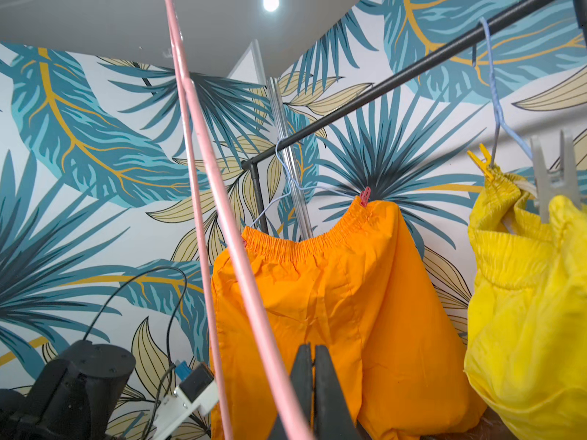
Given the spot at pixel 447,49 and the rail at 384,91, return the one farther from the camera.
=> Of the two, the spot at pixel 447,49 and the rail at 384,91, the farther is the rail at 384,91.
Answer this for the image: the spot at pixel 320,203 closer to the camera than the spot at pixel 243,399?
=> no
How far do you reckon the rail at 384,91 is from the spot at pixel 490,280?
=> From the rail at 384,91 to the spot at pixel 490,280 it is 10.1 inches.
